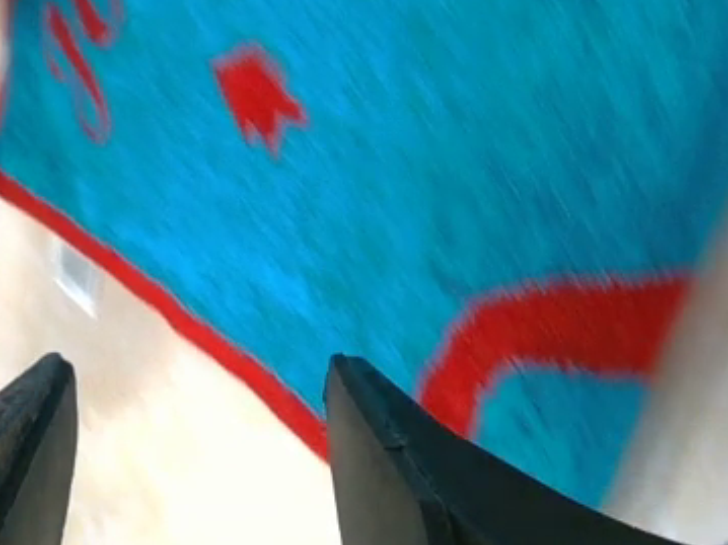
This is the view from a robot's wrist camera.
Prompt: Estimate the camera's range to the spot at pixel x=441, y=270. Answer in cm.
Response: 19.2cm

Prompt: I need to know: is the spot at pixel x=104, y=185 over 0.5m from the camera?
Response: No

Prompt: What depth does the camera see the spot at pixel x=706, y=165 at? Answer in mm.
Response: 156mm

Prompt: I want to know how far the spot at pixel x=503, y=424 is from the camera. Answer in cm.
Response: 18.5cm

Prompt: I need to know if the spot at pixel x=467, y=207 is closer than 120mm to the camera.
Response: No

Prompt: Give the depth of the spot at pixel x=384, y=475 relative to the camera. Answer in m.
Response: 0.100m

